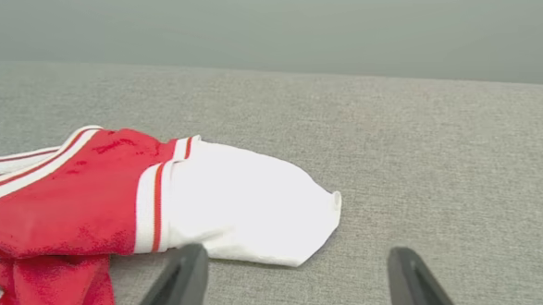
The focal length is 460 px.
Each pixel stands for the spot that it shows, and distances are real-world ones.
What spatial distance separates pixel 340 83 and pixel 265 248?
212 millimetres

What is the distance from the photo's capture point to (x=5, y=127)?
0.363 m

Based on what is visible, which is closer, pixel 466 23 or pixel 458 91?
pixel 458 91

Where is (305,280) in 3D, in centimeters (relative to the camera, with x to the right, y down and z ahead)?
(1.9, 7.0, 23.9)

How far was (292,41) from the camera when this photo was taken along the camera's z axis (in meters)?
0.631

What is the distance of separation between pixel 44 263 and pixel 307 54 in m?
0.480

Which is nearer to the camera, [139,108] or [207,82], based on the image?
[139,108]

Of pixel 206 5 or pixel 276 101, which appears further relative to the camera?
pixel 206 5

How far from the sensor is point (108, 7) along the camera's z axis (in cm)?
66.3

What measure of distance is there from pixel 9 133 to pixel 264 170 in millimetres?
217

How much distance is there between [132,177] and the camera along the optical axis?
0.255 metres

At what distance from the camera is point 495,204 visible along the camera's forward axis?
276mm

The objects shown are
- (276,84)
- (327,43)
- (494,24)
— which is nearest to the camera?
(276,84)

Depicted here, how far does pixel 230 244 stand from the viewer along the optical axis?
0.242 metres

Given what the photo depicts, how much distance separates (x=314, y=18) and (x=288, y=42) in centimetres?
5.0

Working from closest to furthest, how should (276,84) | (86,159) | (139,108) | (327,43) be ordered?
(86,159)
(139,108)
(276,84)
(327,43)

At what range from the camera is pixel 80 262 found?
0.231 m

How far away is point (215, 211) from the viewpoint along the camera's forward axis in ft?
0.797

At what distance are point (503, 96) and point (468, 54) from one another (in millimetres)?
222

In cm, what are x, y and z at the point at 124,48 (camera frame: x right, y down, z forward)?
(-21.6, -15.1, 70.0)

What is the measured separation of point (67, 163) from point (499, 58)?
1.700ft

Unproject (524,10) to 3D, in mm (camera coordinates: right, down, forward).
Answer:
(292, -162, 538)

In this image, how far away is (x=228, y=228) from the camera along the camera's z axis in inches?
9.51
